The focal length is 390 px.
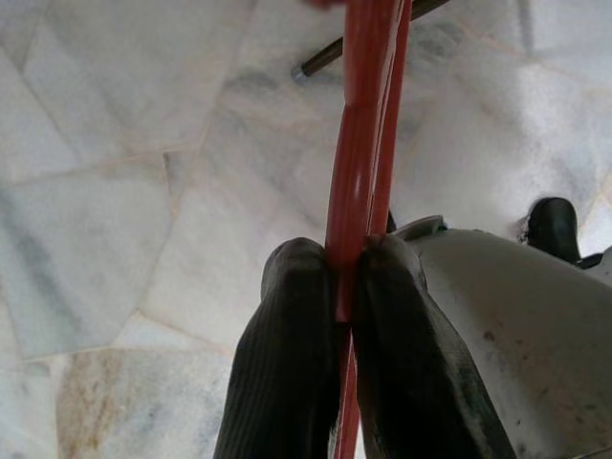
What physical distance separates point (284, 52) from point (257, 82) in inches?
2.48

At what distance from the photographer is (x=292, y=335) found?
2.45 inches

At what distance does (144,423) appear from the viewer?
0.70m

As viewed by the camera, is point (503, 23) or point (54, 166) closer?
point (503, 23)

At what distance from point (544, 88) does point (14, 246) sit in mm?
921

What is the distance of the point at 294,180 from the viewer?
63.4 cm

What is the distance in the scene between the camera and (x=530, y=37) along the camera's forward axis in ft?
1.93

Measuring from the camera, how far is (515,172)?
1.997ft

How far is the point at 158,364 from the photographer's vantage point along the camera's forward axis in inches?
26.94

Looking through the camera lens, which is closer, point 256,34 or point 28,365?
point 256,34

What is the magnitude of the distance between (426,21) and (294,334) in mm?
652

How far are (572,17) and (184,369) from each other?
84.1cm

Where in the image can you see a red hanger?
(362, 144)

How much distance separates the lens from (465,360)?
62 mm

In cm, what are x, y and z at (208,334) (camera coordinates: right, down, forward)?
(-17.7, 18.3, 67.2)

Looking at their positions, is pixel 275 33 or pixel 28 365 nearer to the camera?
pixel 275 33

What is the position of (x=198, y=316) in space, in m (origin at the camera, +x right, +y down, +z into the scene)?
(-0.195, 0.153, 0.670)

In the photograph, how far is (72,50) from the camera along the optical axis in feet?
2.11
